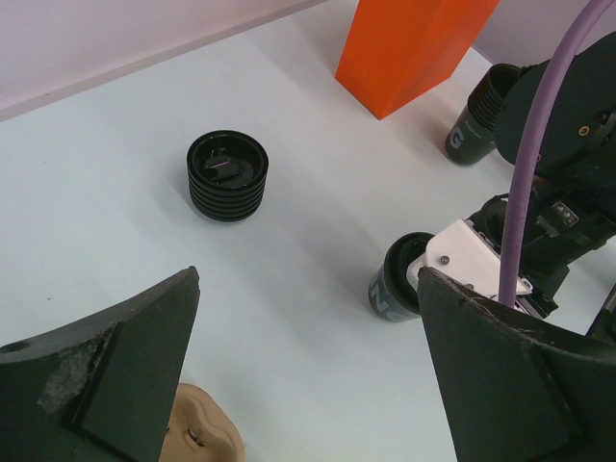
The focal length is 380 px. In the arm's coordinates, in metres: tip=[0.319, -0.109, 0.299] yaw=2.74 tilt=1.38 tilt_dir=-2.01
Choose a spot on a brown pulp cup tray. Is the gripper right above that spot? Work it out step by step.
Brown pulp cup tray: at (198, 433)
Spot straight below the gripper: (258, 378)
Offset right in the image ≈ -0.052 m
Offset up in the image ≈ -0.052 m
Image right, in the arm's axes = (cos(yaw), sin(yaw)) = (cos(2.74), sin(2.74)) = (-0.920, 0.391)
Image up, in the arm's axes = (-sin(yaw), cos(yaw)) = (-0.391, -0.920)
Move = offset right × image right + offset up × image up = -0.052 × (-0.920, 0.391) + (-0.052) × (-0.391, -0.920) = (0.068, 0.028) m
New position = tip + move = (0.319, -0.109) + (0.068, 0.028) = (0.387, -0.081) m
Distance to move = √(0.068² + 0.028²) = 0.074 m
Lined up (within 0.02 m)? 0.074 ≥ 0.02, so no
